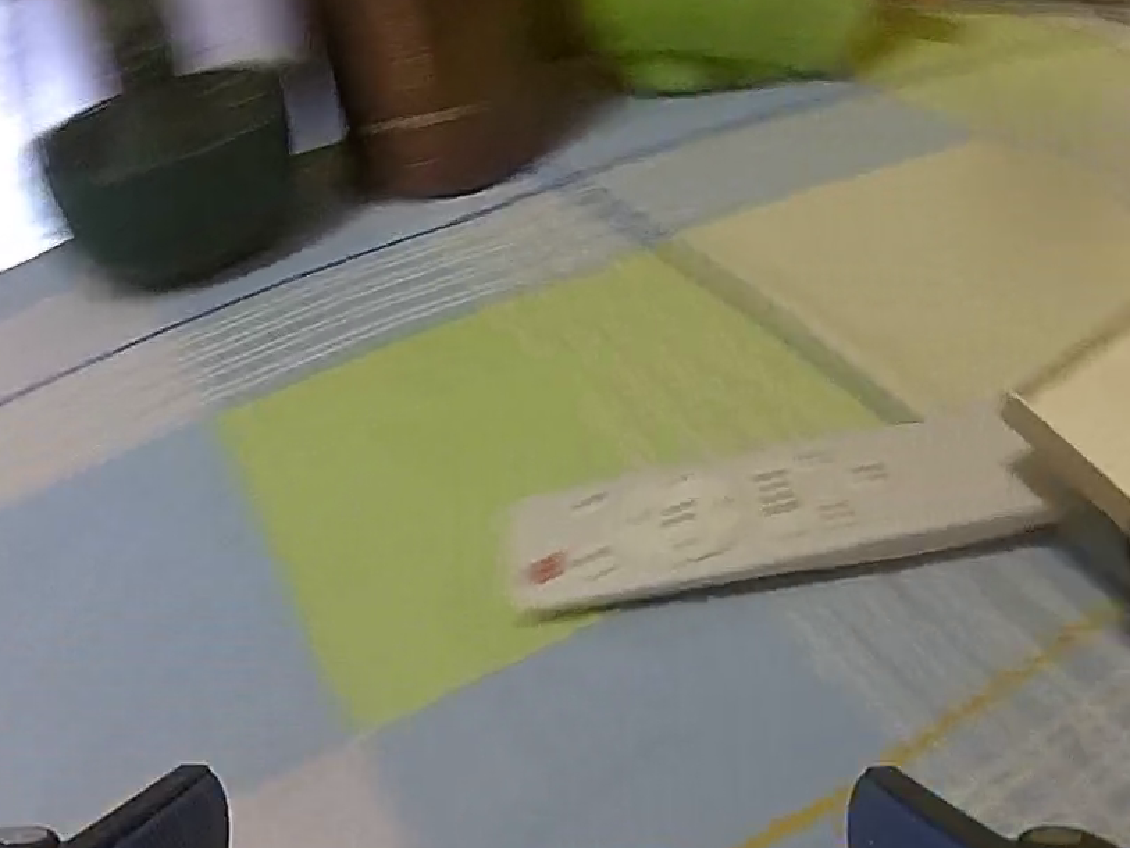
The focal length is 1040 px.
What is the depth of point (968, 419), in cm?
24.9
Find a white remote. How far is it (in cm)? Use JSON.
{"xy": [927, 487], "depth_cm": 24.0}
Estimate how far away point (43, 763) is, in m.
0.233
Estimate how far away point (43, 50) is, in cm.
33.8
